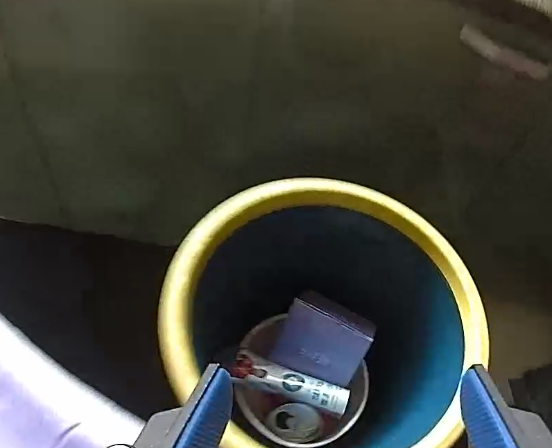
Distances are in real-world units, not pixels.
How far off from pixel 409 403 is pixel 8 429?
0.983 feet

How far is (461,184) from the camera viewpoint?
0.667 m

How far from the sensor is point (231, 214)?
31.2 centimetres

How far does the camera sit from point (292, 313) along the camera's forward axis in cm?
36.9

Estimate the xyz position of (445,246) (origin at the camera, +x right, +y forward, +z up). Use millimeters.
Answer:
(134, 321, -17)

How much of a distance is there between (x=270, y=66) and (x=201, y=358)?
0.397m

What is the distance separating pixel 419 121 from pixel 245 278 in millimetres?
372

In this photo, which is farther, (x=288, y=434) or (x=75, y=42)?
(x=75, y=42)

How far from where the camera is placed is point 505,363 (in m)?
0.910

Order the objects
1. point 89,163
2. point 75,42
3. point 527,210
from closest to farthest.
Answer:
point 75,42
point 527,210
point 89,163

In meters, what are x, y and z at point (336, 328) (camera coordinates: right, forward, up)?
(0.052, 0.361, -0.091)

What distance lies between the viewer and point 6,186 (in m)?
0.839

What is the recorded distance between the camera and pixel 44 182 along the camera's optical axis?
81.4 cm

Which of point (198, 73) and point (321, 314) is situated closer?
point (321, 314)

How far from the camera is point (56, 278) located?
0.908 m

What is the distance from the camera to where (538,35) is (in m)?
0.417

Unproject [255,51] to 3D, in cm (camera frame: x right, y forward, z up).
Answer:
(-3.2, 52.5, 22.4)

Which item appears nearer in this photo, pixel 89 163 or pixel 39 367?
pixel 39 367

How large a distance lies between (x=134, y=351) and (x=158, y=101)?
520mm

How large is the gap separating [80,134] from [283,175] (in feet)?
1.208

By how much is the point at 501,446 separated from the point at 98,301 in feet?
3.104

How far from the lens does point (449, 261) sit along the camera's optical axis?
0.315m

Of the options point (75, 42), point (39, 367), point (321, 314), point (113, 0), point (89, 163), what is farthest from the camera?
point (89, 163)
